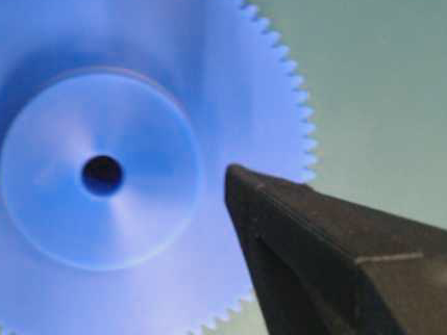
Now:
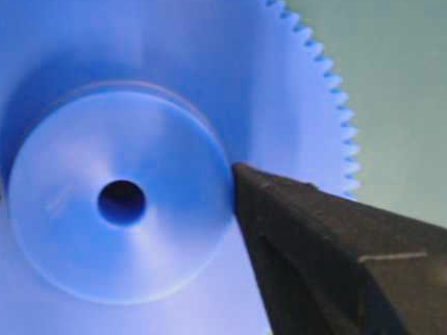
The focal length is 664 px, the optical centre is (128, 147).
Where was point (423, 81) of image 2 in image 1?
[371, 63]
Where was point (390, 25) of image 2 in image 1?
[338, 13]
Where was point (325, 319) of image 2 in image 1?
on the gripper
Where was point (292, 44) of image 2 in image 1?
[248, 27]
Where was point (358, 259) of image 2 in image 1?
on the gripper
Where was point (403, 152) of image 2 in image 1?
[356, 128]
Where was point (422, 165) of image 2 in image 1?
[374, 140]
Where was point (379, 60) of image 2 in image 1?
[330, 45]
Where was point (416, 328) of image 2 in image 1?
on the gripper
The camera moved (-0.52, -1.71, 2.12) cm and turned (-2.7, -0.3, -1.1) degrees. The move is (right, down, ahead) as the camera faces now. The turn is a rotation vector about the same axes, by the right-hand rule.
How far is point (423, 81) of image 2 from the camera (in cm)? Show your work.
Same point in image 1: (371, 63)
Lens distortion: small
With the camera's turn undone = (371, 63) rotated by (2.7, 0.3, 1.1) degrees = (379, 36)
Disparity in y = 36 - 81 = -45 px
Pixels from centre = 36 - 147 = -111 px
Depth = (focal length × move down - pixels from centre × move ahead) / disparity = (664 × (-1.71) - (-111) × 2.12) / (-45) = (-1135.44 - (-235.32)) / (-45) = -900.12 / (-45) = 20.0 cm
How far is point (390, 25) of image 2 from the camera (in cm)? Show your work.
Same point in image 1: (338, 13)
Lens distortion: small
With the camera's turn undone = (338, 13) rotated by (2.7, 0.3, 1.1) degrees = (347, -16)
Disparity in x = 347 - 390 = -43 px
Pixels from centre = 347 - 128 = 219 px
Depth = (focal length × move right - pixels from centre × move ahead) / disparity = (664 × (-0.52) - 219 × 2.12) / (-43) = (-345.28 - 464.28) / (-43) = -809.56 / (-43) = 18.8 cm
